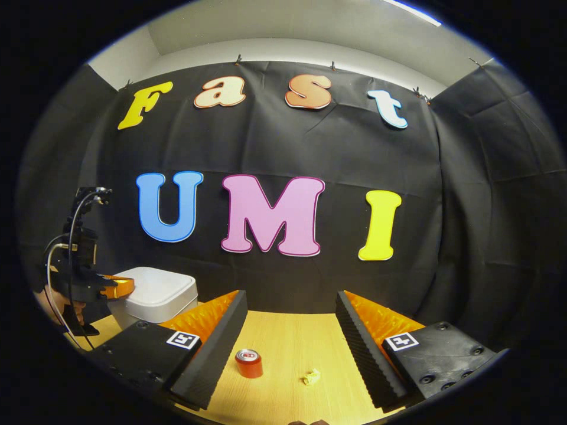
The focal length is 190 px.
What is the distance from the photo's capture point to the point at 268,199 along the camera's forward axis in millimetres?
587

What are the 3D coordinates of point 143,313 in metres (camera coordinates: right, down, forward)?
(-0.236, 0.188, 0.204)

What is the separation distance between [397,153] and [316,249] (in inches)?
21.11

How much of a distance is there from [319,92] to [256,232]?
27.06 inches

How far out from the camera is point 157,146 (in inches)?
23.60

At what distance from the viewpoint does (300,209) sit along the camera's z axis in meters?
0.589

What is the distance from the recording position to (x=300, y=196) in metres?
0.589

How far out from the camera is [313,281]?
618 millimetres

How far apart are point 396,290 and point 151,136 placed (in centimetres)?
126.4

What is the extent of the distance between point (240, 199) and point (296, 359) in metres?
0.585

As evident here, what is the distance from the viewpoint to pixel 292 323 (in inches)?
22.96

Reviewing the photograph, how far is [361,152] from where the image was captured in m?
0.610

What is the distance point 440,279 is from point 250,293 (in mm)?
832

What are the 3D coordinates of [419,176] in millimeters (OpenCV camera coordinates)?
(559, -176, 617)

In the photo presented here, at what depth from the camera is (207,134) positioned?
23.52 inches

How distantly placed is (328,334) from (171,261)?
2.128 feet

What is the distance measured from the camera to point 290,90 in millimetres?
626

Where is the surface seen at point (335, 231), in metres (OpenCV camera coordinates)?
(0.169, 0.069, 0.600)
